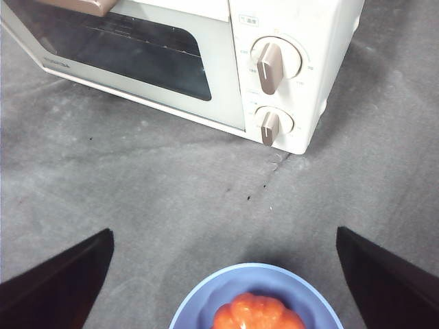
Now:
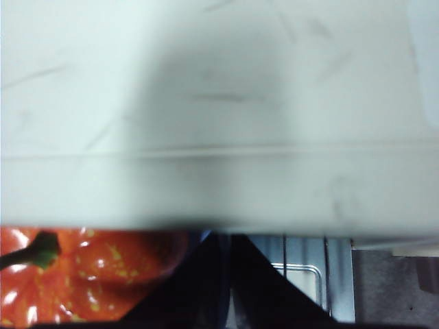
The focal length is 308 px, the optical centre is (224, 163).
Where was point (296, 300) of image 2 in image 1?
on the gripper
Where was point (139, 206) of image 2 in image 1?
out of view
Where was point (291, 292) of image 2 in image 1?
on the gripper
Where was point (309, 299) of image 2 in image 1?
on the gripper
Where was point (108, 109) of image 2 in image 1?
out of view
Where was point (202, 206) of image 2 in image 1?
out of view
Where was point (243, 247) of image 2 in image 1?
on the gripper
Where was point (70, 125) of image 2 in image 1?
out of view
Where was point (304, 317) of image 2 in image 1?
on the gripper
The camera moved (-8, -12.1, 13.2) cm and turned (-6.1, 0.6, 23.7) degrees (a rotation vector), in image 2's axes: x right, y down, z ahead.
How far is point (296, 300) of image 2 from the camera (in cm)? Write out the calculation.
Match in image 1: it moves with the camera, so can't triangulate
Estimated depth: about 7.3 cm
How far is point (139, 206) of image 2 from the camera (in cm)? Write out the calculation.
Match in image 1: out of view, so can't triangulate
Estimated depth: about 4.6 cm
